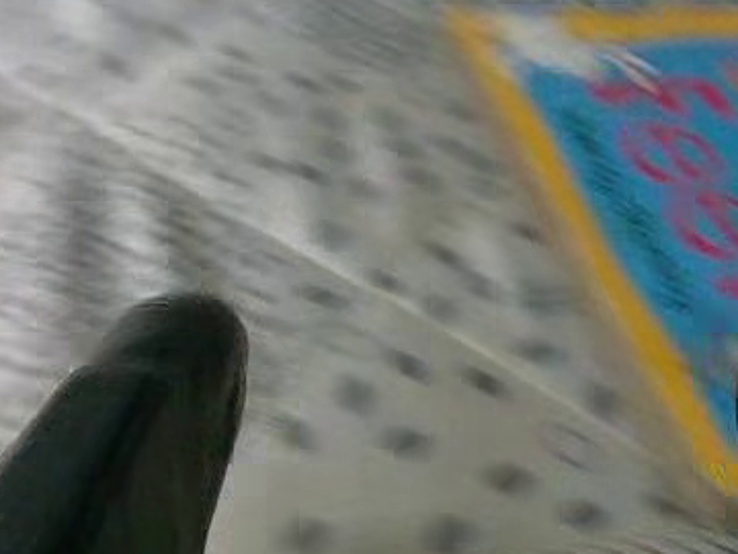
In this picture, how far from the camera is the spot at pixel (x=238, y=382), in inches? 4.0 in
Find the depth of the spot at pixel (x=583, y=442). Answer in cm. 17.5 cm
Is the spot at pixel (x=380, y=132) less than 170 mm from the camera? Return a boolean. false
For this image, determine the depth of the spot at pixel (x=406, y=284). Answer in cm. 20.0 cm
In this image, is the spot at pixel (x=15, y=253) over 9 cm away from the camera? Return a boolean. true
